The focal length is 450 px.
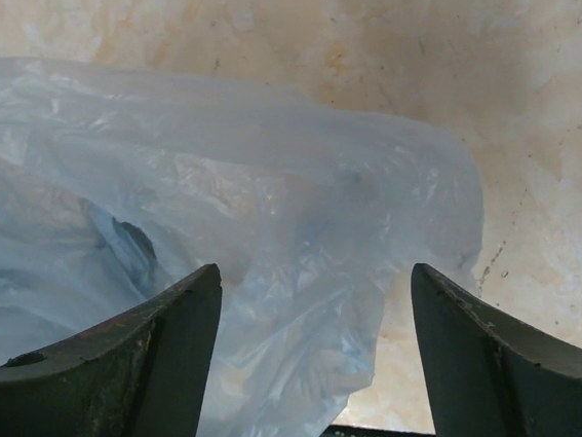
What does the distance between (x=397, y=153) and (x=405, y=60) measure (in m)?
0.039

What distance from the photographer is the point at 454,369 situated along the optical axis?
0.324ft

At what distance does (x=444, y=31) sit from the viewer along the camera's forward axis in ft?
0.553

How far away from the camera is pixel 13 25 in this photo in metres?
0.329

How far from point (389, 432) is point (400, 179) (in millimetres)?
161

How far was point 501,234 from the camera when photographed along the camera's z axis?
18.4cm

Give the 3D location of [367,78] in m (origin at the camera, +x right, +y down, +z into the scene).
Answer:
(0.034, -0.062, 0.194)

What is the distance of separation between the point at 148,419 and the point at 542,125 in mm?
161

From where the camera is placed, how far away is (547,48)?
0.151 metres

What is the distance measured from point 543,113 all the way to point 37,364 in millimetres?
172

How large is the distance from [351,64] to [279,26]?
0.136ft

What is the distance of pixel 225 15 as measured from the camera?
0.736 ft

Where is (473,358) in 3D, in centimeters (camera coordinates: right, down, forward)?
(3.6, 2.8, 8.5)

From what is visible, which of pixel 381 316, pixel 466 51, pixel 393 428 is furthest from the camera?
pixel 393 428

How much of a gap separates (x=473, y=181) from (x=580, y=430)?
0.145 m

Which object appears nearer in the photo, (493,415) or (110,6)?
(493,415)

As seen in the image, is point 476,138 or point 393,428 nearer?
point 476,138

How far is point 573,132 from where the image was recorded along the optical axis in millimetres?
155

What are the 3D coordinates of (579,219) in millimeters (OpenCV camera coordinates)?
(113, 0, 164)

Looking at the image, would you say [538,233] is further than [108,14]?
No

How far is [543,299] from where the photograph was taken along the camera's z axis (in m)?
0.183

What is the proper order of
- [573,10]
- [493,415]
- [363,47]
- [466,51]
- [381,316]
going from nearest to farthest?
[493,415]
[573,10]
[466,51]
[363,47]
[381,316]

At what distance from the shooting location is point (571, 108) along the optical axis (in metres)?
0.153
